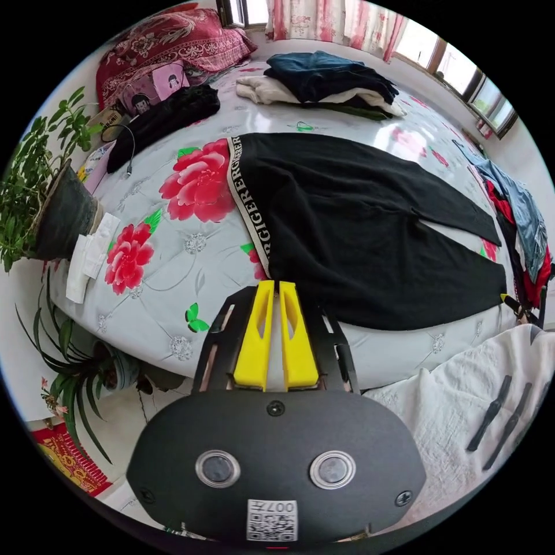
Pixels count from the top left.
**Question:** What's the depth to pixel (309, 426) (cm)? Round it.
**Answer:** That's 4 cm.

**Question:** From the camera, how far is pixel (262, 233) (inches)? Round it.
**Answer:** I'd estimate 8 in.

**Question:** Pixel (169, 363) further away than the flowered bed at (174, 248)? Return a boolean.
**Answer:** false

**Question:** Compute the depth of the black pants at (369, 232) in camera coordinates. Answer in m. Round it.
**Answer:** Somewhere near 0.21 m.

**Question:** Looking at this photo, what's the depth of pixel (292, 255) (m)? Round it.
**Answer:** It's roughly 0.20 m from the lens.

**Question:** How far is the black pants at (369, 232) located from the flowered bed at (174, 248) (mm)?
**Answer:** Around 293 mm, point to point.

